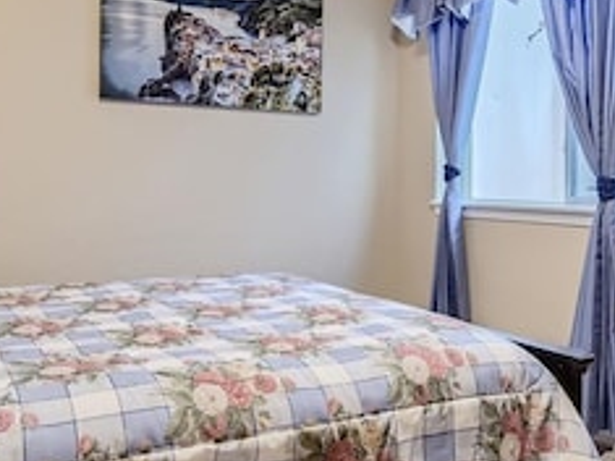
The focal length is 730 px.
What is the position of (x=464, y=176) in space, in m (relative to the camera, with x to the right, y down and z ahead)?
(0.83, -0.29, 3.79)

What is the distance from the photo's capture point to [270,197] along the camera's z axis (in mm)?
3900

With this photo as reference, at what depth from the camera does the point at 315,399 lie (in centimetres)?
156

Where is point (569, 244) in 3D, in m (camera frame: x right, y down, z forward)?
(1.16, 0.05, 3.17)

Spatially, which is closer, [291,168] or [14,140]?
[14,140]

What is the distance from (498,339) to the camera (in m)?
1.89

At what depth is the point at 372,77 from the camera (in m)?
4.15

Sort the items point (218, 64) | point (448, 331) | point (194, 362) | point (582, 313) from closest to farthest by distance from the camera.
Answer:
point (194, 362) → point (448, 331) → point (582, 313) → point (218, 64)

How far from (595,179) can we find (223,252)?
1.85 m

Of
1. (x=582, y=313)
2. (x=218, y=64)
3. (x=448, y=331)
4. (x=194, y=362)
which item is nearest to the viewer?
(x=194, y=362)

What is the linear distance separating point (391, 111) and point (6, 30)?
209cm

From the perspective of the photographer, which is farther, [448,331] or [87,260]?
[87,260]

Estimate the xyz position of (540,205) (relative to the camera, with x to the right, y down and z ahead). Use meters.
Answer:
(1.08, -0.12, 3.32)

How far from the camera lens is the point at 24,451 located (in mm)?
1295

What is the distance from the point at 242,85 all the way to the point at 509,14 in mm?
1397

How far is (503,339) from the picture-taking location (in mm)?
1905

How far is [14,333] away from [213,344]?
523 mm

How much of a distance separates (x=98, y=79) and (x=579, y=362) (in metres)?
2.49

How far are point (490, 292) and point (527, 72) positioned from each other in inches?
43.2

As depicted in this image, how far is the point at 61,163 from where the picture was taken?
3376mm

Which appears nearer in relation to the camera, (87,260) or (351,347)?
(351,347)

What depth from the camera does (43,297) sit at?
7.90 feet

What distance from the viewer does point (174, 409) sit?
1.43 m
